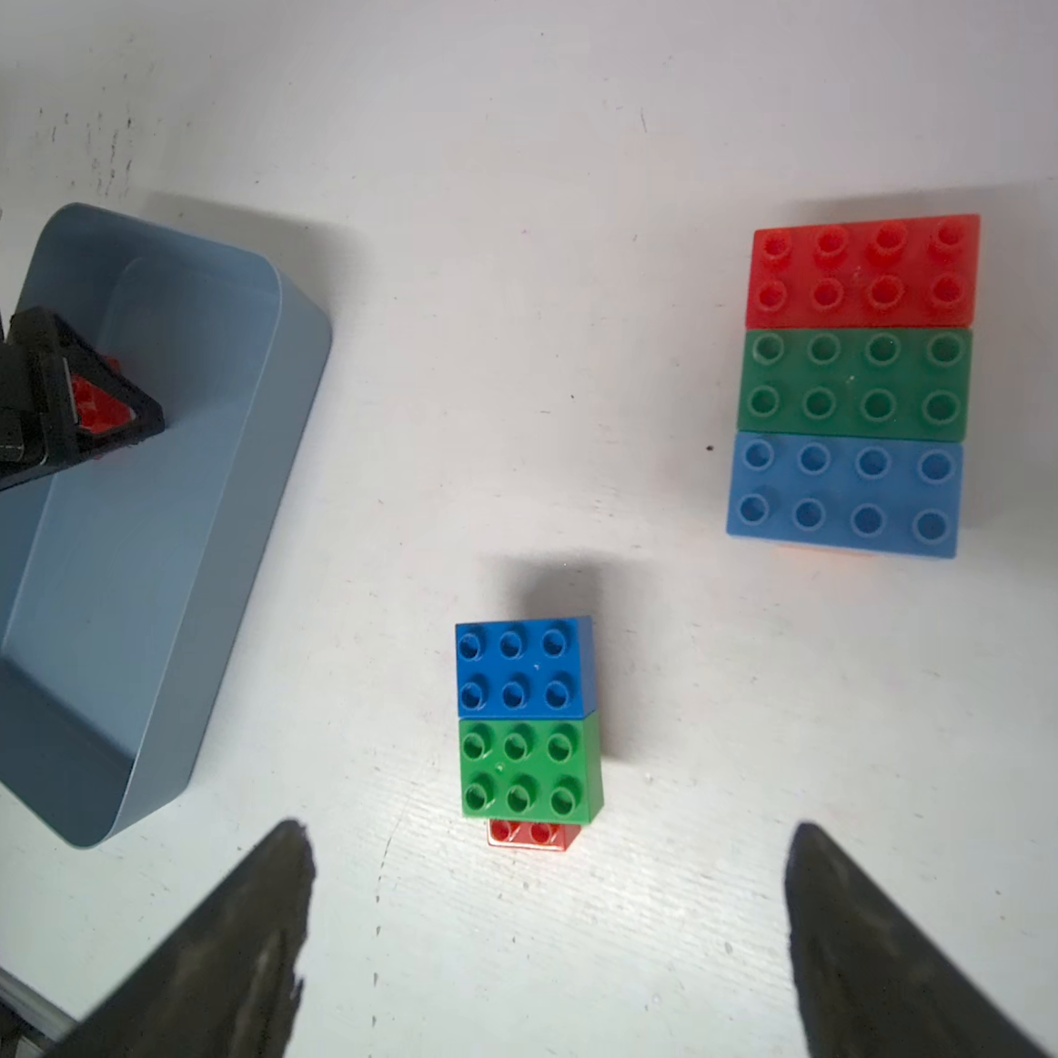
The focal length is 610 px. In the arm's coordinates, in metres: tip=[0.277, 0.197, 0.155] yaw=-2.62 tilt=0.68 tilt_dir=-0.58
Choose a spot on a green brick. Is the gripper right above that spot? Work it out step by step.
Green brick: pixel (823, 381)
Spot straight below the gripper: (670, 703)
Error right in the picture ≈ 0.055 m
Error up in the picture ≈ 0.100 m
Picture right, in the arm's axes = (cos(yaw), sin(yaw)) = (cos(-2.62), sin(-2.62)) = (-0.867, -0.498)
Picture up, in the arm's axes = (-sin(yaw), cos(yaw)) = (0.498, -0.867)
Move = error right × picture right + error up × picture up = 0.055 × (-0.867, -0.498) + 0.100 × (0.498, -0.867) = (0.002, -0.114) m
New position = tip + move = (0.277, 0.197) + (0.002, -0.114) = (0.279, 0.083) m
Length of the move = √(0.002² + (-0.114)²) = 0.114 m
Lined up (within 0.02 m)? 0.114 ≥ 0.02, so no
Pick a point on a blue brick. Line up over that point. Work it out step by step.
Blue brick: pixel (817, 491)
Spot straight below the gripper: (670, 703)
Error right in the picture ≈ 0.051 m
Error up in the picture ≈ 0.067 m
Picture right, in the arm's axes = (cos(yaw), sin(yaw)) = (cos(-2.62), sin(-2.62)) = (-0.867, -0.498)
Picture up, in the arm's axes = (-sin(yaw), cos(yaw)) = (0.498, -0.867)
Move = error right × picture right + error up × picture up = 0.051 × (-0.867, -0.498) + 0.067 × (0.498, -0.867) = (-0.011, -0.083) m
New position = tip + move = (0.277, 0.197) + (-0.011, -0.083) = (0.266, 0.114) m
Length of the move = √((-0.011)² + (-0.083)²) = 0.084 m
Lined up to begin with (within 0.02 m)? 0.084 ≥ 0.02, so no
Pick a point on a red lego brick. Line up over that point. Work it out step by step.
Red lego brick: pixel (878, 271)
Spot straight below the gripper: (670, 703)
Error right in the picture ≈ 0.072 m
Error up in the picture ≈ 0.132 m
Picture right, in the arm's axes = (cos(yaw), sin(yaw)) = (cos(-2.62), sin(-2.62)) = (-0.867, -0.498)
Picture up, in the arm's axes = (-sin(yaw), cos(yaw)) = (0.498, -0.867)
Move = error right × picture right + error up × picture up = 0.072 × (-0.867, -0.498) + 0.132 × (0.498, -0.867) = (0.003, -0.150) m
New position = tip + move = (0.277, 0.197) + (0.003, -0.150) = (0.280, 0.047) m
Length of the move = √(0.003² + (-0.150)²) = 0.150 m
Lined up to begin with (within 0.02 m)? 0.150 ≥ 0.02, so no
